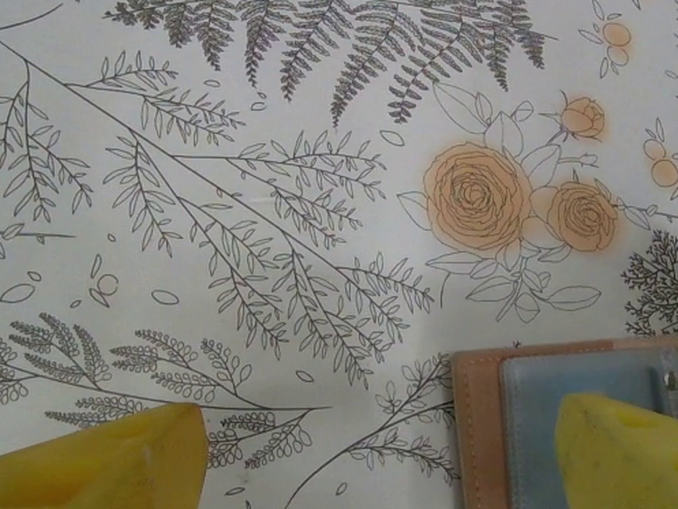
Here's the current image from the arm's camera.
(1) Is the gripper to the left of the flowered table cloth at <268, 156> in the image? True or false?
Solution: false
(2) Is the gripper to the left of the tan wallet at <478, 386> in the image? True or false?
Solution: true
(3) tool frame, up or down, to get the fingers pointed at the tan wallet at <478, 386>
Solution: Down.
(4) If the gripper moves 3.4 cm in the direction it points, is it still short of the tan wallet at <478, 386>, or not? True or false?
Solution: true
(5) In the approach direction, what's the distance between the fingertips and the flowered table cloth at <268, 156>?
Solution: About 98 mm.
